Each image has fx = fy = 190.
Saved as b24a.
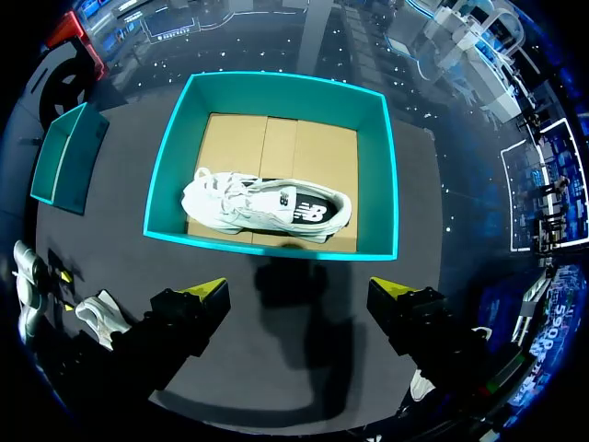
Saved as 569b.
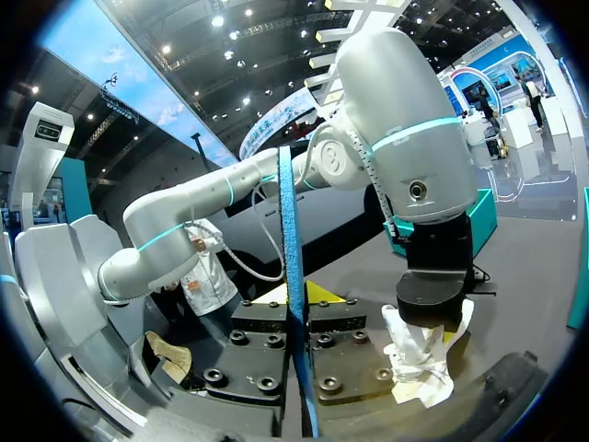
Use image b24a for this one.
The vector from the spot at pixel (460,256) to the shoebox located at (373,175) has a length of 0.419 m.
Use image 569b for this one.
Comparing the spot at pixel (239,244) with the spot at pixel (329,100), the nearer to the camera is the spot at pixel (239,244).
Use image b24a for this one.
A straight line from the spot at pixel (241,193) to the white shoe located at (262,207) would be 0.041 m long.
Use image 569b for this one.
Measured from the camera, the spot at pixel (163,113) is 4.171 m away.
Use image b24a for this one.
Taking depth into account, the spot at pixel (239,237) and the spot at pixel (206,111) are 0.293 m apart.
